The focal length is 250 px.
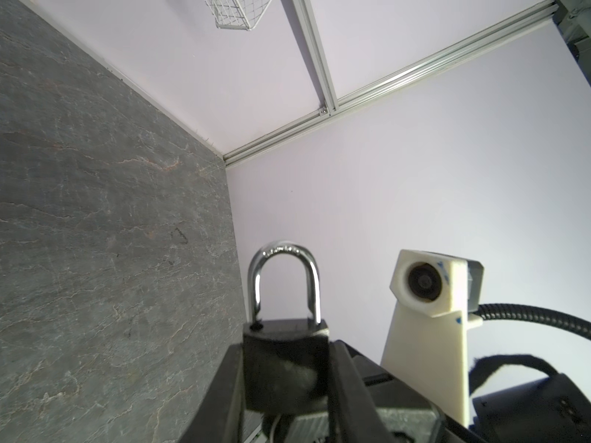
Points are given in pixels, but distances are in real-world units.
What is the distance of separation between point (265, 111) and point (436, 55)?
0.484 m

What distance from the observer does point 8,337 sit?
24.1 cm

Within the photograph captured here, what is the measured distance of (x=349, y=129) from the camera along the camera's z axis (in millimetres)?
763

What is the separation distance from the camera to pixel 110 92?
17.84 inches

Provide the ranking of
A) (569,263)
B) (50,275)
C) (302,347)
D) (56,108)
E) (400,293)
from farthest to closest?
(569,263) > (56,108) > (50,275) > (400,293) > (302,347)

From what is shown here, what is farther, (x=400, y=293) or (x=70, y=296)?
(x=70, y=296)

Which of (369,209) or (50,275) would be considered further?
(369,209)

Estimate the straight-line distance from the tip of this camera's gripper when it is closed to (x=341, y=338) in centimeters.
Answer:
63.3

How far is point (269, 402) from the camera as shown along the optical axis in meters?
0.088

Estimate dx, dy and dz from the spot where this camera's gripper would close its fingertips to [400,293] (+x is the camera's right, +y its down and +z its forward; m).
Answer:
(0.070, -0.009, 0.062)

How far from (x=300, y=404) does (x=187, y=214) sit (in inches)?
21.43

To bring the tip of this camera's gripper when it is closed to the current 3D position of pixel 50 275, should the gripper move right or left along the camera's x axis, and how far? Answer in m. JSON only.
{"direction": "left", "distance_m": 0.295}

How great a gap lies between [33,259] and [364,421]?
1.283ft

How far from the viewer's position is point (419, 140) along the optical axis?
0.699 metres

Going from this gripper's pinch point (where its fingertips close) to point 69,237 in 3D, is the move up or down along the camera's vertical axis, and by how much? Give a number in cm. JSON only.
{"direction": "up", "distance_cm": 2.9}

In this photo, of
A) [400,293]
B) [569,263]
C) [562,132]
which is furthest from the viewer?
[562,132]

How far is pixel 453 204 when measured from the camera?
0.649 metres

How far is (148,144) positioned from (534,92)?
91.1 cm

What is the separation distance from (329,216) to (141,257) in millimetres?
490

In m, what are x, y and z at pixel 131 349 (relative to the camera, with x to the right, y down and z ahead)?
(-0.245, 0.178, 0.358)

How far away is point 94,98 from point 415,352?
1.868ft

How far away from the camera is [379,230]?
2.262ft

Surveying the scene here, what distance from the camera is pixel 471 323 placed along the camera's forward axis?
0.150m

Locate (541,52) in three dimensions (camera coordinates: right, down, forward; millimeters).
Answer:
(603, -391, 645)

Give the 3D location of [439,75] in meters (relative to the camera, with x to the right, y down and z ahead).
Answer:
(0.396, -0.379, 0.711)

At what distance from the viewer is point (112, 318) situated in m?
0.345

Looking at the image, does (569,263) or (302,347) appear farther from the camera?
(569,263)
